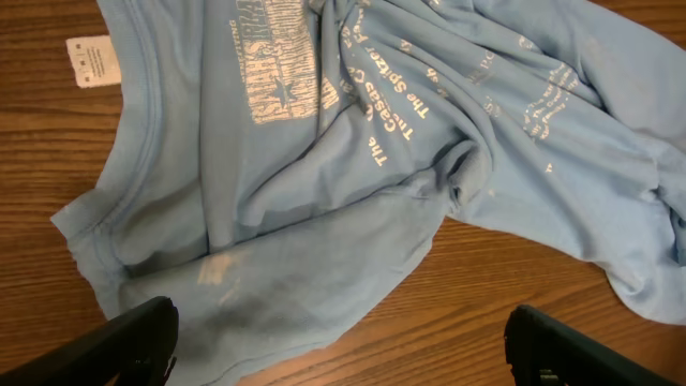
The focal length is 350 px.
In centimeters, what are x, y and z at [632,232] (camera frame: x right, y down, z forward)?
(27.6, 3.6, 32.9)

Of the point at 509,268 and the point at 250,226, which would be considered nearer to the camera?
the point at 250,226

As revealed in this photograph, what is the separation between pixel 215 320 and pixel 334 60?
0.600 feet

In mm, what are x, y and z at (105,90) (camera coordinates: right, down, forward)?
(-138, -60, 198)

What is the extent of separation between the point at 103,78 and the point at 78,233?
8.9 cm

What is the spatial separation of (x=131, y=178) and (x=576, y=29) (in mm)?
348

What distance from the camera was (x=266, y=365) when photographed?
235 millimetres

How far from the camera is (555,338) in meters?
0.074

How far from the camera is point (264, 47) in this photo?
8.59 inches

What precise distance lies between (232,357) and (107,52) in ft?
0.640

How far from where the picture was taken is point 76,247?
192 millimetres

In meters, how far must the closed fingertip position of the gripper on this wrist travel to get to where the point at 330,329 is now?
0.158

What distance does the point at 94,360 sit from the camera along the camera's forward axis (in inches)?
2.55

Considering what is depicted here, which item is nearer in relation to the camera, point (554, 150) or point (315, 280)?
point (315, 280)

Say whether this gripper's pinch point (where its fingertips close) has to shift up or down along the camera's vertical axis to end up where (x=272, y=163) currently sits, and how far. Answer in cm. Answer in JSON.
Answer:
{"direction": "up", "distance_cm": 5.4}

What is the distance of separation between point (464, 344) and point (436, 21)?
25.9cm

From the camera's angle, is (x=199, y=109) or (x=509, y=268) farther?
(x=509, y=268)

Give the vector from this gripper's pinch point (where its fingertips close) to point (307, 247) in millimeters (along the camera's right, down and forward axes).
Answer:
(-25, 3, 147)

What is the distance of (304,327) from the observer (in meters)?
0.234

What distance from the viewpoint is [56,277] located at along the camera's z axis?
0.206 metres

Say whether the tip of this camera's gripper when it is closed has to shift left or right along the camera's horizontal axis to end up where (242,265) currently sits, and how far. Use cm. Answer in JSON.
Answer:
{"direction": "left", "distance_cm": 6.5}

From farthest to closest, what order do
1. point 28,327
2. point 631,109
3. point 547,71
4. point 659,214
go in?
point 659,214, point 631,109, point 547,71, point 28,327

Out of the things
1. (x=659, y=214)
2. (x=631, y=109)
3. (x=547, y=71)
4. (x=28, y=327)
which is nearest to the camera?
(x=28, y=327)

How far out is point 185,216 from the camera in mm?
219

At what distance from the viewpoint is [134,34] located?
0.198m

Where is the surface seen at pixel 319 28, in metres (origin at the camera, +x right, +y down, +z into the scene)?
(-0.016, -0.108, 0.227)

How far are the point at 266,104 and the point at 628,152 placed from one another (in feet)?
1.039
